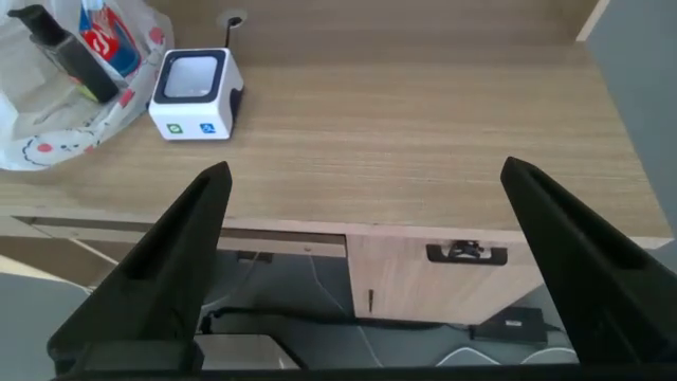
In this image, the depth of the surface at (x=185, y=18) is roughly 64.3 cm.
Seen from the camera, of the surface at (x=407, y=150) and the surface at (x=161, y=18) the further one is the surface at (x=161, y=18).
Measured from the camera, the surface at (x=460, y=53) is 55.5 cm away.
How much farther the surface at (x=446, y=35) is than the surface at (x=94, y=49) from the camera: 10.8 cm.
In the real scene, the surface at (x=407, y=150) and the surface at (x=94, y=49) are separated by 45.3 cm, point to point.
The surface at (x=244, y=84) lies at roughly 53.5 cm from the camera.
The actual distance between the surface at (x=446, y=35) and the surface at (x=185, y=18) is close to 47.8 cm.
